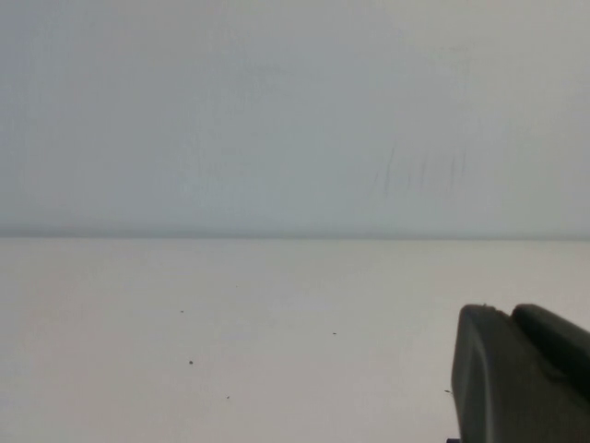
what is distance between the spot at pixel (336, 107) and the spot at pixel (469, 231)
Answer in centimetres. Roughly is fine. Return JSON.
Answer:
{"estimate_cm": 25}
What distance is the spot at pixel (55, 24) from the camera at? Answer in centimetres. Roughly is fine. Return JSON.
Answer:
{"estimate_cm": 62}
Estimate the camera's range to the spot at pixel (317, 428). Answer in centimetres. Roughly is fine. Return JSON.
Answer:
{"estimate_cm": 39}
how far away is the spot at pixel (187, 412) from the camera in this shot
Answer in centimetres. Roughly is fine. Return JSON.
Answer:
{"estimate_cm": 40}
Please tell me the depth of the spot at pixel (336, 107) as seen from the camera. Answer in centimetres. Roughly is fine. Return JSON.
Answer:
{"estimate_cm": 67}
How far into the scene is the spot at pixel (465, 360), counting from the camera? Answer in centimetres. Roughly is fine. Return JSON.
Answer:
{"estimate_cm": 11}
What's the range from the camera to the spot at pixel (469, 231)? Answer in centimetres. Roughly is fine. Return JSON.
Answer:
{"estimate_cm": 74}
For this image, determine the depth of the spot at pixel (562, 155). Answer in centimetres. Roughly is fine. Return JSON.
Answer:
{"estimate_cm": 71}
